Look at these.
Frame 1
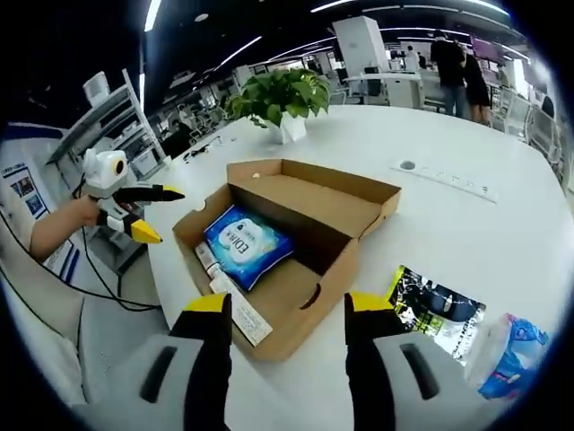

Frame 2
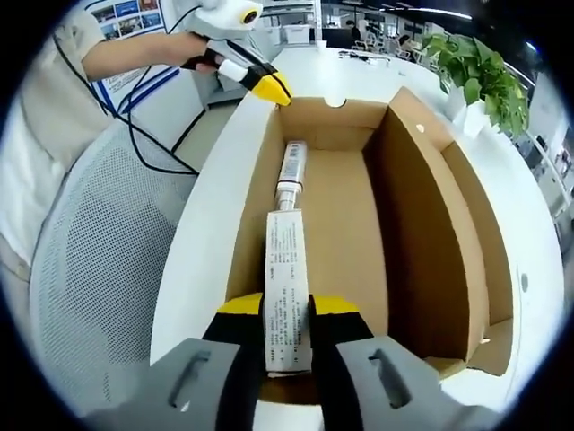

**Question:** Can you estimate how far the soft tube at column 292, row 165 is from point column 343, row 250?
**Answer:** Approximately 114 millimeters

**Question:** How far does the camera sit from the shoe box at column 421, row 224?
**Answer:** Approximately 140 millimeters

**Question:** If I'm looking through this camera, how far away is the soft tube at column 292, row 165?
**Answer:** Approximately 224 millimeters

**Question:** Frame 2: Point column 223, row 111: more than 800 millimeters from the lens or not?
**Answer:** Yes

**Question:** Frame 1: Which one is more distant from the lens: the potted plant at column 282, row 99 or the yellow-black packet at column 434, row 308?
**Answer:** The potted plant

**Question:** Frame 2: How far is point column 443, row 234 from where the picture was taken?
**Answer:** Approximately 109 millimeters

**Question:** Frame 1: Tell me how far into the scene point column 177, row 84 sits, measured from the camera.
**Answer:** Approximately 4308 millimeters

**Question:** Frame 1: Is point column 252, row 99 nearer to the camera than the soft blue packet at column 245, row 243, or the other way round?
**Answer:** The soft blue packet at column 245, row 243

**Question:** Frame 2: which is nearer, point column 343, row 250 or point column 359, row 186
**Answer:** Point column 343, row 250

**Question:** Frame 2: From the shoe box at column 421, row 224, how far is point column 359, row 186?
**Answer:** Approximately 109 millimeters

